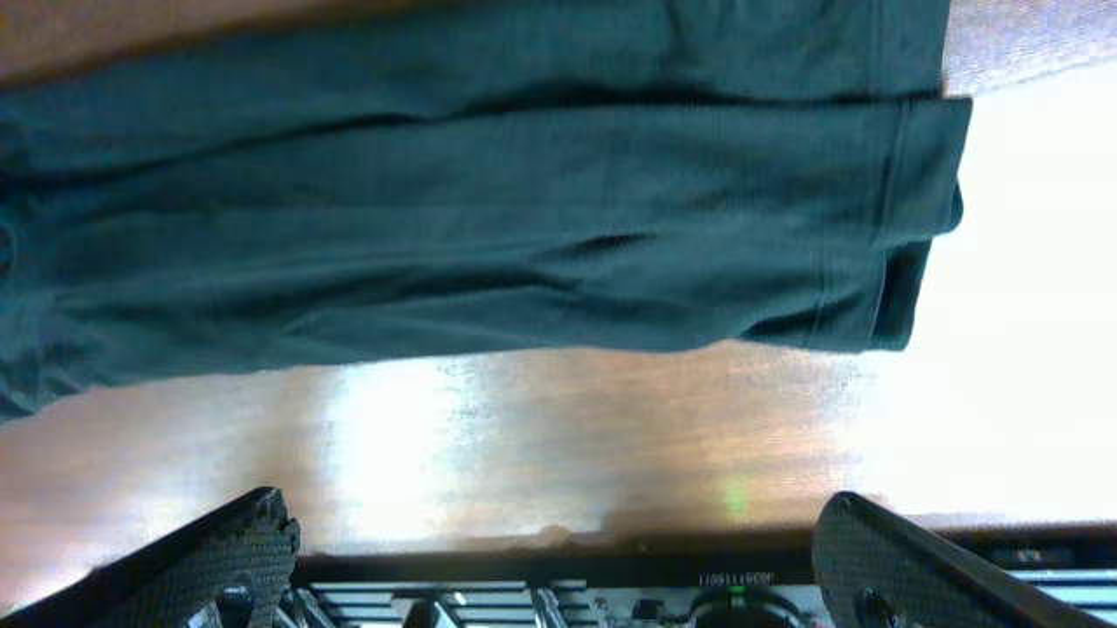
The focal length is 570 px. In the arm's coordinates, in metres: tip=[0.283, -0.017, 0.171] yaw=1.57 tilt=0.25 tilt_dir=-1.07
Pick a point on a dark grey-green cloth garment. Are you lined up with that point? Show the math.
Dark grey-green cloth garment: pixel (646, 175)
Going straight down, the gripper lands at: (645, 193)
Error right in the picture ≈ -0.001 m
Error up in the picture ≈ 0.007 m
Picture right, in the arm's axes = (cos(yaw), sin(yaw)) = (cos(1.57), sin(1.57)) = (0.001, 1.000)
Picture up, in the arm's axes = (-sin(yaw), cos(yaw)) = (-1.000, 0.001)
Move = error right · picture right + error up · picture up = -0.001 · (0.001, 1.000) + 0.007 · (-1.000, 0.001) = (-0.007, -0.001) m
Goal = tip + move = (0.283, -0.017) + (-0.007, -0.001) = (0.276, -0.018) m
Length of the move = √((-0.007)² + (-0.001)²) = 0.007 m
Lined up (within 0.02 m)? 0.007 < 0.02, so yes
